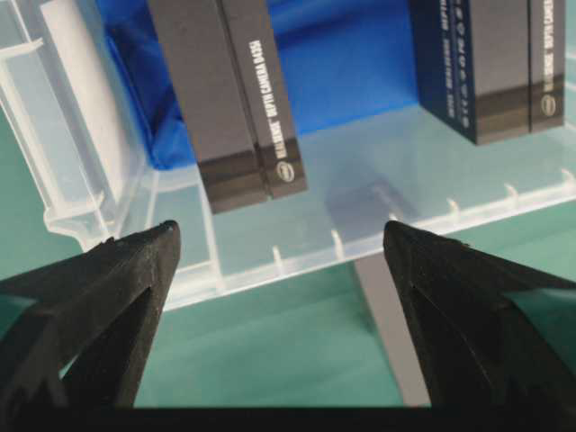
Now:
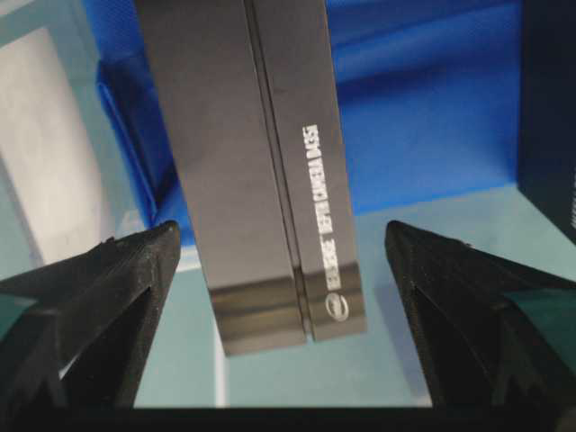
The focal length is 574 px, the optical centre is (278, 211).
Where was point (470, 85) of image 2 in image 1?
[374, 27]
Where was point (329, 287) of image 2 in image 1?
[278, 156]
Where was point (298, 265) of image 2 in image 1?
[256, 142]
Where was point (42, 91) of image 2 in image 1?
[77, 33]
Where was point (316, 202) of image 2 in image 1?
[263, 94]
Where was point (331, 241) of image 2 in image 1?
[277, 122]
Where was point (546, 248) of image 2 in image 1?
[449, 151]
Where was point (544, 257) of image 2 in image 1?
[448, 158]
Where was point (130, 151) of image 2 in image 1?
[131, 90]
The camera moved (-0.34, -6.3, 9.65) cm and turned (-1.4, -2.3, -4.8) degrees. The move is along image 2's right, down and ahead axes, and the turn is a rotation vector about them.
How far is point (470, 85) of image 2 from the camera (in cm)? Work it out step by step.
Match in image 1: (374, 27)
Lens distortion: small
Without the rotation = (374, 27) rotated by (1.4, 2.3, 4.8) degrees = (415, 20)
Disparity in y = 20 - 85 = -65 px
Pixels from centre = 20 - 211 = -191 px
Depth = (focal length * move down - pixels from centre * move ahead) / disparity = (574 * (-6.3) - (-191) * 9.65) / (-65) = (-3616.2 - (-1843.15)) / (-65) = -1773.05 / (-65) = 27.3 cm
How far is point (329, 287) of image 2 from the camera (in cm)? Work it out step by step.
Match in image 1: (278, 156)
Lens distortion: small
Without the rotation = (278, 156) rotated by (1.4, 2.3, 4.8) degrees = (306, 143)
Disparity in y = 143 - 287 = -144 px
Pixels from centre = 143 - 211 = -68 px
Depth = (focal length * move down - pixels from centre * move ahead) / disparity = (574 * (-6.3) - (-68) * 9.65) / (-144) = (-3616.2 - (-656.2)) / (-144) = -2960 / (-144) = 20.6 cm
